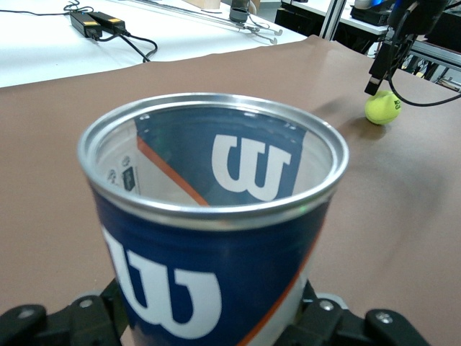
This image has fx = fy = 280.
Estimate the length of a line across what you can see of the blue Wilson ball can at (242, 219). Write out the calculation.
Real span ≈ 6.8 cm
Edge pixels: (100, 219), (323, 219)
Apparent span = 323 − 100 = 223 px
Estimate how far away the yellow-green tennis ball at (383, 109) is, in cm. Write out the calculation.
Real span ≈ 6.6 cm
Edge pixels: (383, 91), (383, 124)
Apparent span = 124 − 91 = 33 px
Distance from the camera = focal length × real span ÷ apparent span = 280 × 6.6 ÷ 33 = 56.0 cm
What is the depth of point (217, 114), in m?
0.131
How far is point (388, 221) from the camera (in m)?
0.366
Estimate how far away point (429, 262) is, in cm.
32.6
